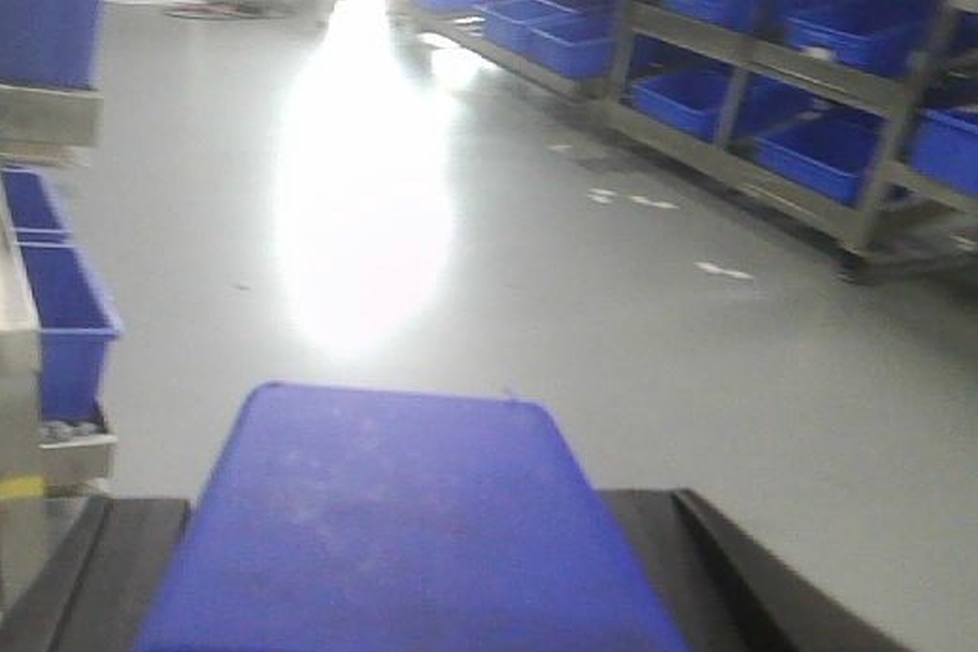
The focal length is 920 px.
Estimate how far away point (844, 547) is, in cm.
172.9
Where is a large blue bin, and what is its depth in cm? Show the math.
Location: (404, 598)
Edges: (161, 585), (648, 585)
Size in pixels = 648 − 161 = 487 px
Physical size ≈ 4.2 cm
Depth = focal length × physical size / size in pixels = 920 × 4.2 / 487 = 7.9 cm
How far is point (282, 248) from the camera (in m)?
2.841
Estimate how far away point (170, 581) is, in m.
0.077
